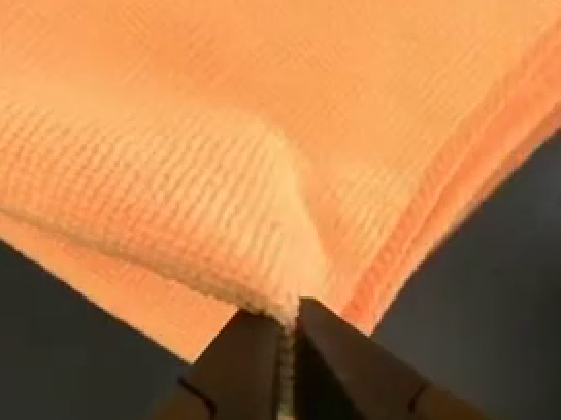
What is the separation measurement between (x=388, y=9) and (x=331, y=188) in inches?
1.58

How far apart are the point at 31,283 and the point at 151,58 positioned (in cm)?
6.3

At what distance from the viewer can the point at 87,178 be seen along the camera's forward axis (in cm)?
11.2

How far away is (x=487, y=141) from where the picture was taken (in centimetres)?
15.7

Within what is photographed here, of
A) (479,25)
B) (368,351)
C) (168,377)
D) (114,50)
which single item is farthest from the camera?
(168,377)

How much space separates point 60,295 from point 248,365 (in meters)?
0.093

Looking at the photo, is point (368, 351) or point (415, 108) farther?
point (415, 108)

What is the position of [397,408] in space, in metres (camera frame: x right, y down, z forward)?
(0.012, 0.020, 0.069)

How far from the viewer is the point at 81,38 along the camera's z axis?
0.125 m

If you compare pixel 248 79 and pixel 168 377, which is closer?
pixel 248 79

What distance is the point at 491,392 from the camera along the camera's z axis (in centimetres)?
22.2

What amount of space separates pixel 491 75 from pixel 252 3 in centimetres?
5.7

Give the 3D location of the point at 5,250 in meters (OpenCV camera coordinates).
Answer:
(-0.064, 0.009, 0.149)

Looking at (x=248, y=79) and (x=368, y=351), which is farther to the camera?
(x=248, y=79)

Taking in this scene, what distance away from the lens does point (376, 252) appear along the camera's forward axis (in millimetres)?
146

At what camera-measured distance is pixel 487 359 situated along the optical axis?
21.5 cm

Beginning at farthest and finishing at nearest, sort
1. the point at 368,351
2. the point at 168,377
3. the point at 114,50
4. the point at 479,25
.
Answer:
the point at 168,377
the point at 479,25
the point at 114,50
the point at 368,351

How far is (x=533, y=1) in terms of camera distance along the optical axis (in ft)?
0.505

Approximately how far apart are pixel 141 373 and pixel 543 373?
5.28 inches

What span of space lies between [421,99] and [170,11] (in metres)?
0.058

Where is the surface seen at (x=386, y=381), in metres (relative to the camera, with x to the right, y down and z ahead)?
(0.012, 0.019, 0.076)

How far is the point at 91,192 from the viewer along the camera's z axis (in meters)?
0.112

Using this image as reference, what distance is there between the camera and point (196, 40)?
5.19 inches
